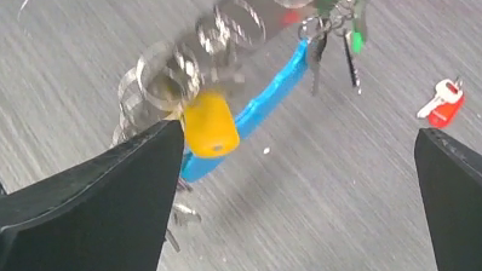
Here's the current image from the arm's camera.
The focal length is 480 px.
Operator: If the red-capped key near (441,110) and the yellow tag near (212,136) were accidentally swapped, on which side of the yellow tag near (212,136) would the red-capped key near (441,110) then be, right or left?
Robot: Left
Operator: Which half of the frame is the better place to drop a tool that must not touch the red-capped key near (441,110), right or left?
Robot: Left
